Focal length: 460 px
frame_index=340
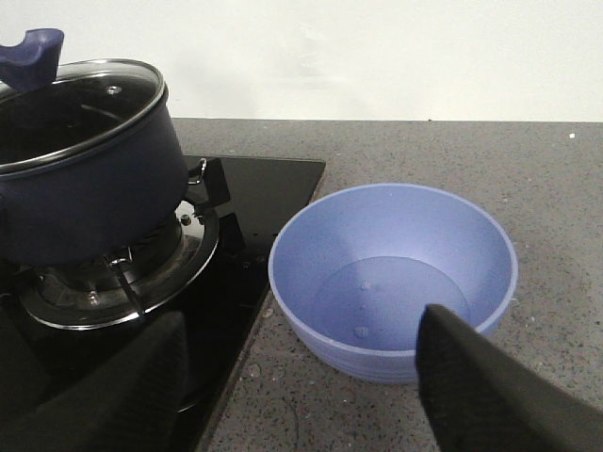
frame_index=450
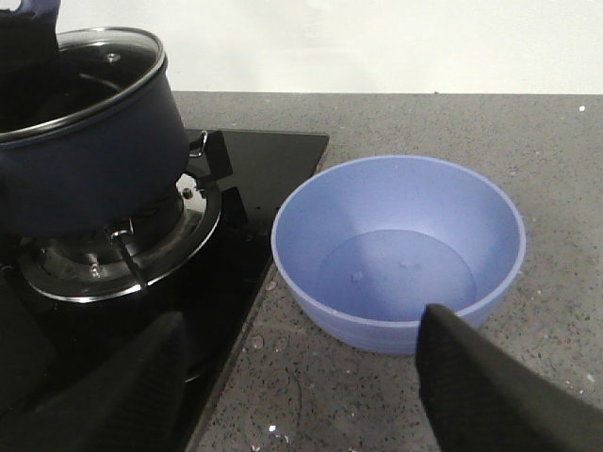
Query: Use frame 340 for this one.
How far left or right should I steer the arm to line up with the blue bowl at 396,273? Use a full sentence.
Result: In the left-right direction, the blue bowl at 396,273 is displaced from the claw by 7.1 centimetres to the right.
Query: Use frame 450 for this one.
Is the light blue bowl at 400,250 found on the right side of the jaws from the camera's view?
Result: Yes.
